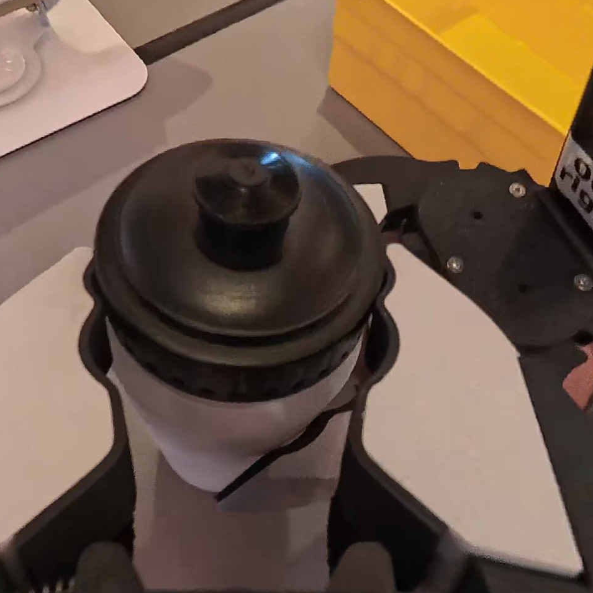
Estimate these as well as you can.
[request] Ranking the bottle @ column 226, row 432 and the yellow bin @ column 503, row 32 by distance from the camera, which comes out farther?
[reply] The yellow bin
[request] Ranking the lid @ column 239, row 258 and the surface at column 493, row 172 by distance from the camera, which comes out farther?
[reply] The surface at column 493, row 172
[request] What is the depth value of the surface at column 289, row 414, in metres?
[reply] 0.121 m
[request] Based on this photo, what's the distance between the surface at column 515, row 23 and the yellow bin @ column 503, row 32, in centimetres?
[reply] 1.2 cm
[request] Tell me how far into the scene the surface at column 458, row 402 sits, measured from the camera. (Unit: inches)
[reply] 3.3 in
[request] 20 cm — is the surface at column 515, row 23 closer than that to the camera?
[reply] No
